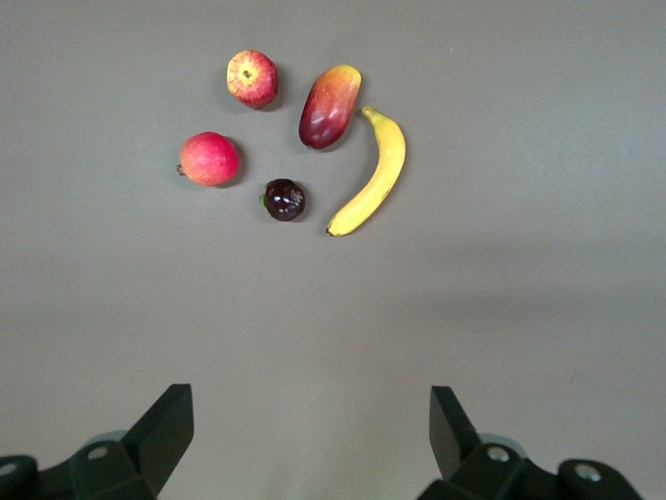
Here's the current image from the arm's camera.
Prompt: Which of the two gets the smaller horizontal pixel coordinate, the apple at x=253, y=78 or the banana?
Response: the apple

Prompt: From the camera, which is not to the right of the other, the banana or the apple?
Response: the apple

